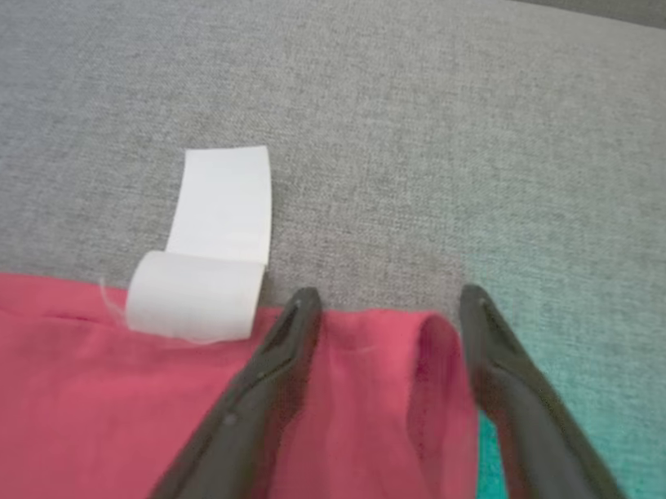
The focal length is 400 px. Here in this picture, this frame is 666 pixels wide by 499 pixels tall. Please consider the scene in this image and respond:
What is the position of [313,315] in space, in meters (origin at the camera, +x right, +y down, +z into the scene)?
(-0.004, 0.015, 0.091)

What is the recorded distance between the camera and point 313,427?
0.266 feet

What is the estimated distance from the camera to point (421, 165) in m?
0.111

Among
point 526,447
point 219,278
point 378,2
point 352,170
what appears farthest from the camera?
point 378,2

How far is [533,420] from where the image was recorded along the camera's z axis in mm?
64

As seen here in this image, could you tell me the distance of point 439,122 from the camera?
0.118m

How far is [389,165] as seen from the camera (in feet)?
0.367

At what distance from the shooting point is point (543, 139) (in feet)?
0.377

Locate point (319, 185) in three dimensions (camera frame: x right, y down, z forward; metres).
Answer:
(-0.003, -0.017, 0.109)

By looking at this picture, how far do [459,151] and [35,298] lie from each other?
0.111 meters

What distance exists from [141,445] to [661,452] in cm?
11.0

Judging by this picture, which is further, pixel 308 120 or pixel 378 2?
pixel 378 2

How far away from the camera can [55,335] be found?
9.2cm

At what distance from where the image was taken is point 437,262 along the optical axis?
0.099 metres

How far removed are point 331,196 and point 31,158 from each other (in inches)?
3.26

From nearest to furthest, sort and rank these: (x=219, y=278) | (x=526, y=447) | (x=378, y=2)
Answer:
1. (x=526, y=447)
2. (x=219, y=278)
3. (x=378, y=2)

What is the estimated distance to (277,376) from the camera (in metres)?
0.079

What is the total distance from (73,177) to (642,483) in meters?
0.156

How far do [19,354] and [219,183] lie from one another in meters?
0.057

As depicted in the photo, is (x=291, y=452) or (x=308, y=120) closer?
(x=291, y=452)

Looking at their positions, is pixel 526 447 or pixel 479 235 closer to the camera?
pixel 526 447

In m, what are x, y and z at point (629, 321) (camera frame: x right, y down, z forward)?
(0.073, 0.018, 0.089)

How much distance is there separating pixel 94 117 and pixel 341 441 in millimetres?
112
